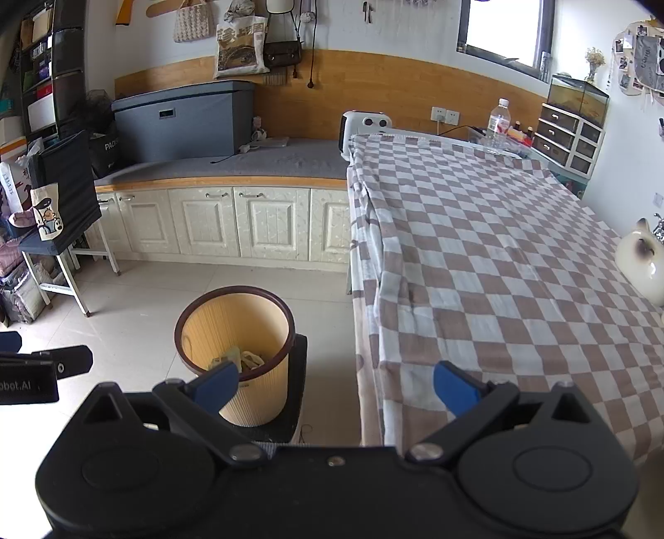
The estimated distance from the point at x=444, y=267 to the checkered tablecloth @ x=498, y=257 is 0.4 ft.
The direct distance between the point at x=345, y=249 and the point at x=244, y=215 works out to 1.7 ft.
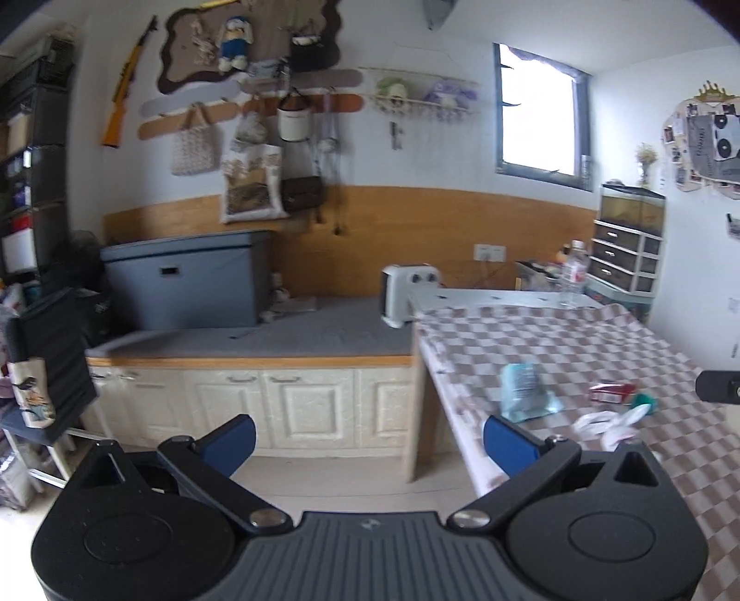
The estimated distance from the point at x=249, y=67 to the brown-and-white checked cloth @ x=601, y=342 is 6.0 ft.
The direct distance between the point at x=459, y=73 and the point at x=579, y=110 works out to 2.7 ft.
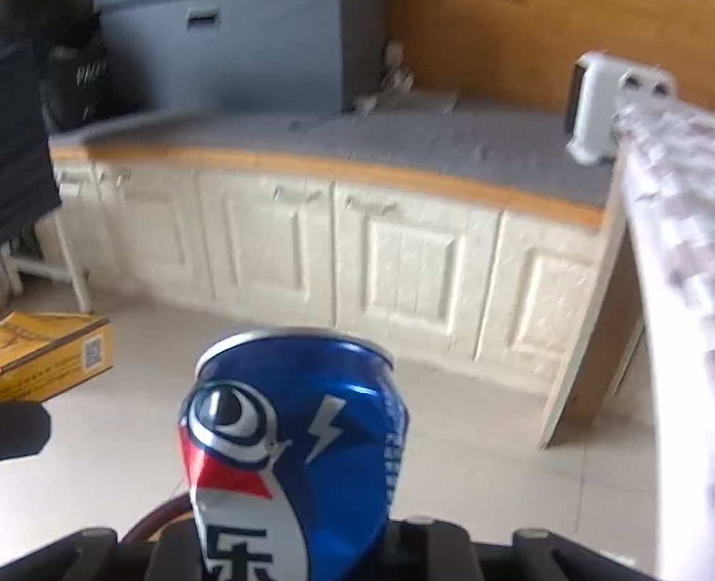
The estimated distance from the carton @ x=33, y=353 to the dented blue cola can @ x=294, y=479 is 0.4 ft.
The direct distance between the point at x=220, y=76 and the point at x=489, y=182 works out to 2.5 ft.
